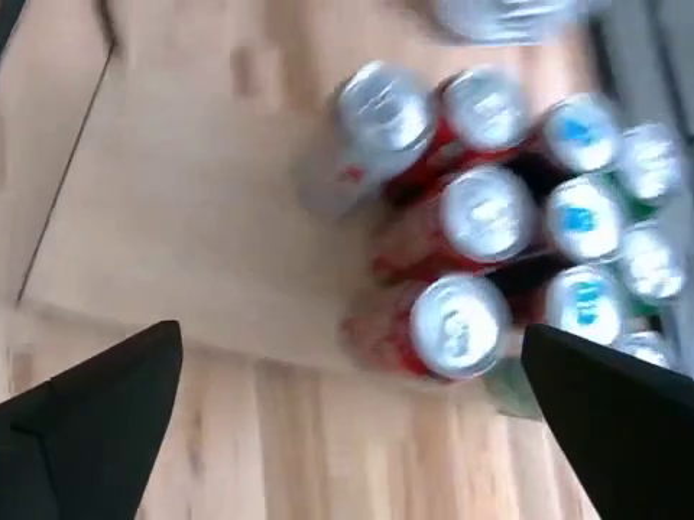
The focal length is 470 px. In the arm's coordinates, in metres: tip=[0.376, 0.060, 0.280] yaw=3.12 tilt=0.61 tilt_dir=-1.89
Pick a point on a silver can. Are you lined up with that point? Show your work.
Silver can: at (586, 211)
Where the gripper would land if it went straight down: (267, 357)
Error right in the image ≈ 0.165 m
Error up in the image ≈ 0.080 m
Image right, in the arm's axes = (cos(yaw), sin(yaw)) = (cos(3.12), sin(3.12)) = (-1.000, 0.022)
Image up, in the arm's axes = (-sin(yaw), cos(yaw)) = (-0.022, -1.000)
Move = error right · image right + error up · image up = 0.165 · (-1.000, 0.022) + 0.080 · (-0.022, -1.000) = (-0.167, -0.076) m
New position = tip + move = (0.376, 0.060) + (-0.167, -0.076) = (0.209, -0.016) m
Distance to move = √((-0.167)² + (-0.076)²) = 0.183 m
Lined up (within 0.02 m)? 0.183 ≥ 0.02, so no
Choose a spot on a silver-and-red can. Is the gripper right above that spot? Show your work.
Silver-and-red can: at (373, 139)
Where the gripper would land if it went straight down: (267, 357)
Error right in the image ≈ 0.042 m
Error up in the image ≈ 0.113 m
Image right, in the arm's axes = (cos(yaw), sin(yaw)) = (cos(3.12), sin(3.12)) = (-1.000, 0.022)
Image up, in the arm's axes = (-sin(yaw), cos(yaw)) = (-0.022, -1.000)
Move = error right · image right + error up · image up = 0.042 · (-1.000, 0.022) + 0.113 · (-0.022, -1.000) = (-0.044, -0.112) m
New position = tip + move = (0.376, 0.060) + (-0.044, -0.112) = (0.332, -0.052) m
Distance to move = √((-0.044)² + (-0.112)²) = 0.120 m
Lined up (within 0.02 m)? 0.120 ≥ 0.02, so no
